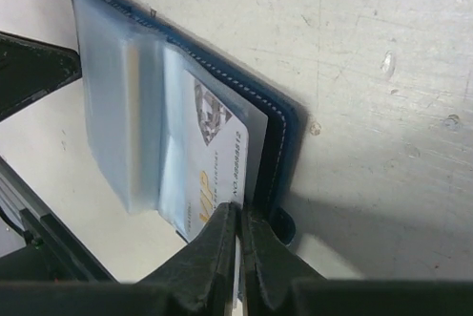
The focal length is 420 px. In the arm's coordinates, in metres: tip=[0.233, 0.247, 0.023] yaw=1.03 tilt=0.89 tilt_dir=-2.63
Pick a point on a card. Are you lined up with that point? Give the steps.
Card: at (221, 158)
Spot straight below the gripper: (269, 196)
Error right in the picture ≈ -0.008 m
Error up in the picture ≈ 0.019 m
Picture right, in the arm's axes = (cos(yaw), sin(yaw)) = (cos(1.03), sin(1.03)) = (0.515, 0.857)
Picture up, in the arm's axes = (-sin(yaw), cos(yaw)) = (-0.857, 0.515)
Move = error right · picture right + error up · picture up = -0.008 · (0.515, 0.857) + 0.019 · (-0.857, 0.515) = (-0.020, 0.003) m
New position = tip + move = (0.233, 0.247) + (-0.020, 0.003) = (0.213, 0.250) m
Distance to move = √((-0.020)² + 0.003²) = 0.02022 m
Lined up (within 0.02 m)? 0.02022 ≥ 0.02, so no
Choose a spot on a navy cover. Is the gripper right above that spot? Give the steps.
Navy cover: at (282, 138)
Spot straight below the gripper: (269, 196)
Error right in the picture ≈ 0.011 m
Error up in the picture ≈ 0.030 m
Picture right, in the arm's axes = (cos(yaw), sin(yaw)) = (cos(1.03), sin(1.03)) = (0.515, 0.857)
Picture up, in the arm's axes = (-sin(yaw), cos(yaw)) = (-0.857, 0.515)
Move = error right · picture right + error up · picture up = 0.011 · (0.515, 0.857) + 0.030 · (-0.857, 0.515) = (-0.020, 0.025) m
New position = tip + move = (0.233, 0.247) + (-0.020, 0.025) = (0.213, 0.272) m
Distance to move = √((-0.020)² + 0.025²) = 0.032 m
Lined up (within 0.02 m)? 0.032 ≥ 0.02, so no
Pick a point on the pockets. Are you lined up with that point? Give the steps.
Pockets: at (115, 96)
Spot straight below the gripper: (269, 196)
Error right in the picture ≈ -0.083 m
Error up in the picture ≈ 0.024 m
Picture right, in the arm's axes = (cos(yaw), sin(yaw)) = (cos(1.03), sin(1.03)) = (0.515, 0.857)
Picture up, in the arm's axes = (-sin(yaw), cos(yaw)) = (-0.857, 0.515)
Move = error right · picture right + error up · picture up = -0.083 · (0.515, 0.857) + 0.024 · (-0.857, 0.515) = (-0.063, -0.059) m
New position = tip + move = (0.233, 0.247) + (-0.063, -0.059) = (0.170, 0.188) m
Distance to move = √((-0.063)² + (-0.059)²) = 0.086 m
Lined up (within 0.02 m)? 0.086 ≥ 0.02, so no
